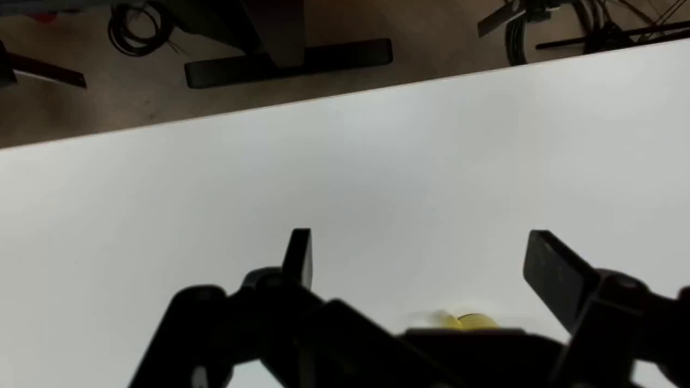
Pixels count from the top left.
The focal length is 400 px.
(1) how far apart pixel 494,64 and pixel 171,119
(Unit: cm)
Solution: 100.5
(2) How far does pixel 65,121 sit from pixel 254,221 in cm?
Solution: 98.1
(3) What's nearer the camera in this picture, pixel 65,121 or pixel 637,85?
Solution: pixel 637,85
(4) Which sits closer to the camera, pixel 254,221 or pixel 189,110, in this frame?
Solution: pixel 254,221
